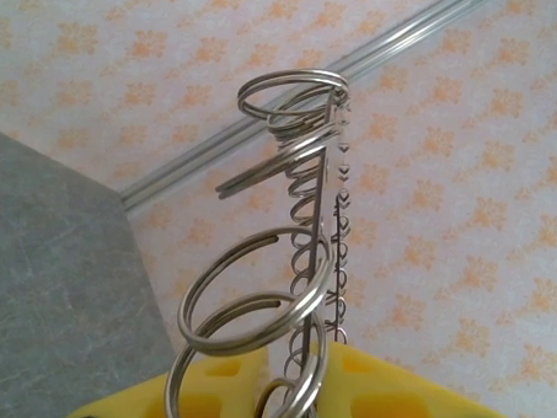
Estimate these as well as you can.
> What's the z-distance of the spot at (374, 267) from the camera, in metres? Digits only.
0.767
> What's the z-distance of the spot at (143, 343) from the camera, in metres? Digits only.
0.689
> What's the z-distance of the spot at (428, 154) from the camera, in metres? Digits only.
0.790
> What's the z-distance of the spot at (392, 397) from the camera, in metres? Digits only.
0.073
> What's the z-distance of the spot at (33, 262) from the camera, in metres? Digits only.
0.557
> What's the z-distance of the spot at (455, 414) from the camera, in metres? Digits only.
0.066
